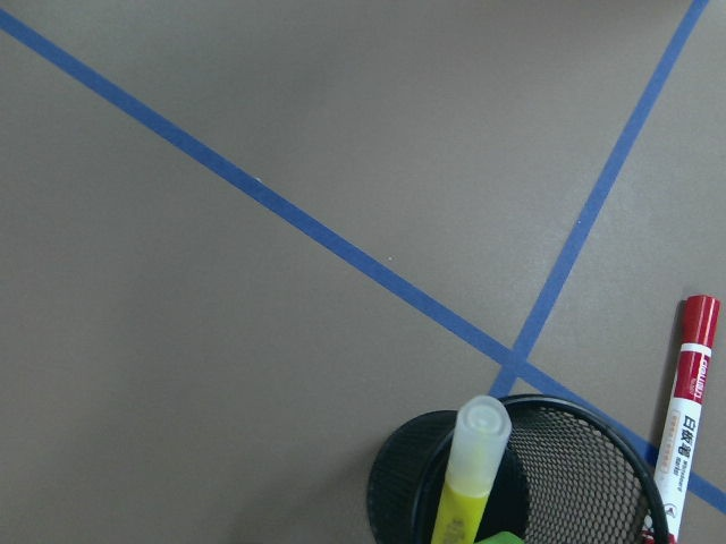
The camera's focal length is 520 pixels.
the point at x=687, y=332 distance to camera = 0.293 m
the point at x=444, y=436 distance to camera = 0.191 m
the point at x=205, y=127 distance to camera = 0.285 m
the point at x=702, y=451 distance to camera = 0.283 m
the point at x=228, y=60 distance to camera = 0.299 m
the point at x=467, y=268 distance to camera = 0.289 m
